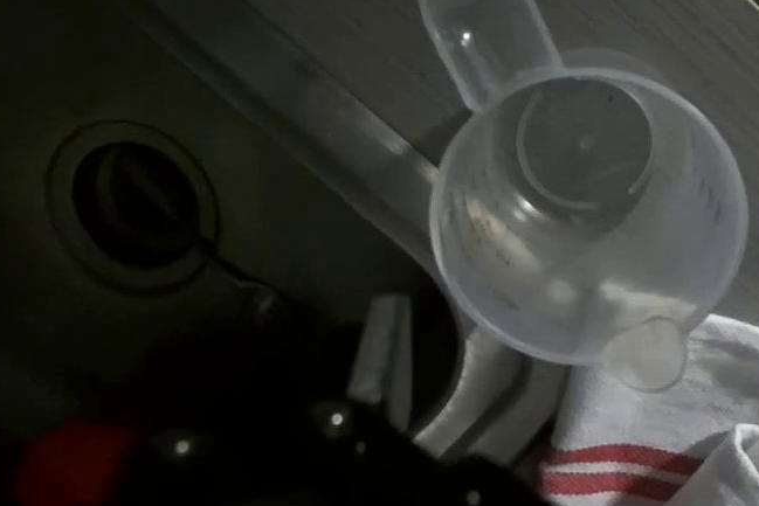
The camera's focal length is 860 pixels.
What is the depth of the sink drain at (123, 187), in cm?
54.0
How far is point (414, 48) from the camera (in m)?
0.302
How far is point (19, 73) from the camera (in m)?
0.532
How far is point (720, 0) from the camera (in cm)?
28.1
